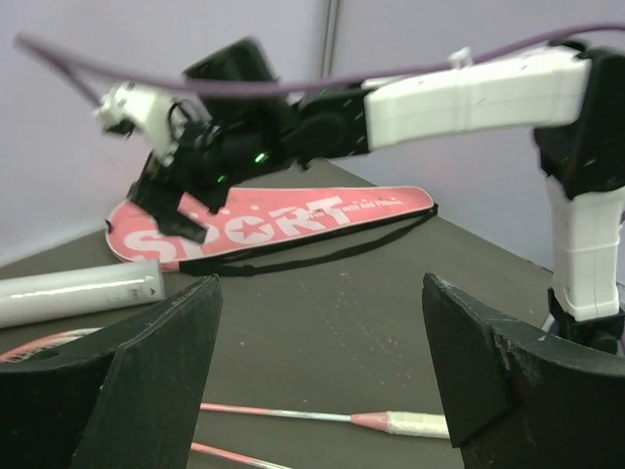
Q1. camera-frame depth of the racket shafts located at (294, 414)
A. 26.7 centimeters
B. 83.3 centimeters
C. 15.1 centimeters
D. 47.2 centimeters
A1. D.

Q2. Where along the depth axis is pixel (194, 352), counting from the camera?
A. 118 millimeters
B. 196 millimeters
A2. A.

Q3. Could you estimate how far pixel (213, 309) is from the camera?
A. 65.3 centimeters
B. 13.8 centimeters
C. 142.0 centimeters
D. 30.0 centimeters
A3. B.

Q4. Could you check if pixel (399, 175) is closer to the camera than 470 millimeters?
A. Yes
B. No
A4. B.

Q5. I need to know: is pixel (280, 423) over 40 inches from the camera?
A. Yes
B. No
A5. B.

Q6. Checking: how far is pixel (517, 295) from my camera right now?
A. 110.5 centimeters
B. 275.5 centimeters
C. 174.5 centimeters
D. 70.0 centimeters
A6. D.

